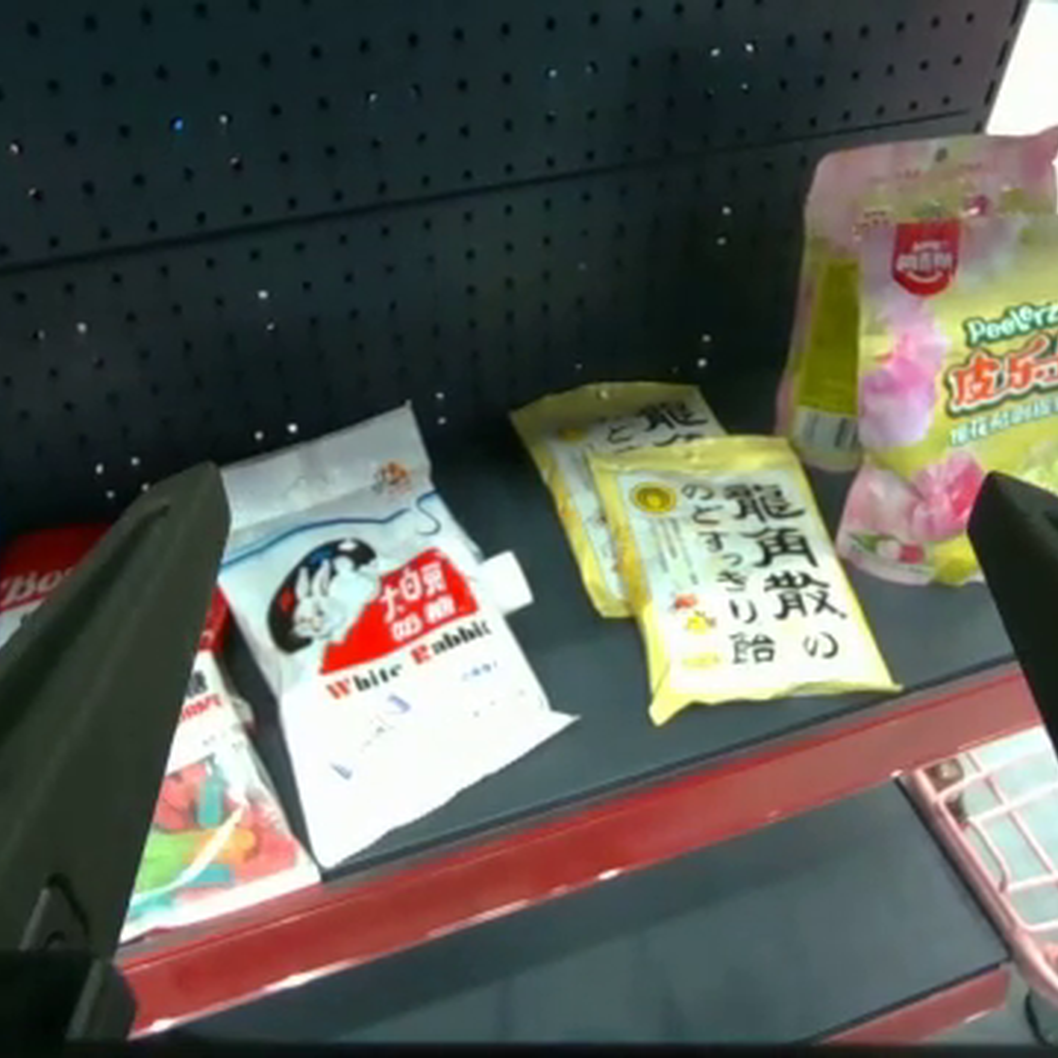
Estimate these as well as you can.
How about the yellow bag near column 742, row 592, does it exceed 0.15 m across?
No
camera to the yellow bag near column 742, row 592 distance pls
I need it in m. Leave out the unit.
0.527
